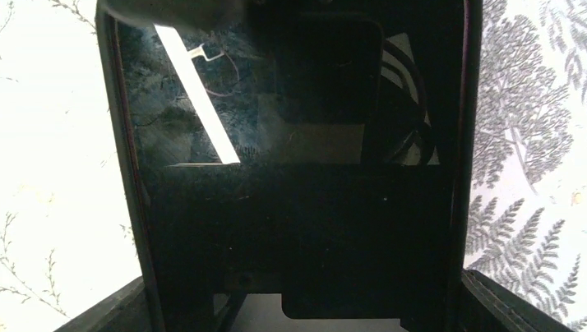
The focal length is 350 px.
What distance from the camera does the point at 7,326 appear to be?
0.167m

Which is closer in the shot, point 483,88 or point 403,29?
point 403,29

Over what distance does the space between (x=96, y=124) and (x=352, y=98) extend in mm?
146

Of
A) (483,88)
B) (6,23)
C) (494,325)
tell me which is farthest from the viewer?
(483,88)

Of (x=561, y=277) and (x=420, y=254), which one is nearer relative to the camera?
(x=420, y=254)

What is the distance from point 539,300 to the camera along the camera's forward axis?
23.2 cm

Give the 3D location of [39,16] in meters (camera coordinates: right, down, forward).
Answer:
(-0.118, -0.070, 0.166)

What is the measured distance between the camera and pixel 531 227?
229 mm

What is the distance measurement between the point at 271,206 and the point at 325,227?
1.3 centimetres

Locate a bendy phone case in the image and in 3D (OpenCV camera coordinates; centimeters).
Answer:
[467, 91], at (3.5, -1.5, 7.0)

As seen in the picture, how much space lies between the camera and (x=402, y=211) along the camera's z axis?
76 mm

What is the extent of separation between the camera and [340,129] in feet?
0.245

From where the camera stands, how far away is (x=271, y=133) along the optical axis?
0.076m

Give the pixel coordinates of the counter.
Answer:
[542, 132]

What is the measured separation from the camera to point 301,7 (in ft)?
0.231

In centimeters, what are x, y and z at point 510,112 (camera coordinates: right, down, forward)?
(14.0, -3.4, 22.3)

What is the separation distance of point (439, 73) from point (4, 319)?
8.32 inches

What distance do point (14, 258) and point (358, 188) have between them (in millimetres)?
175

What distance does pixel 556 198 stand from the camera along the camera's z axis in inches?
9.16
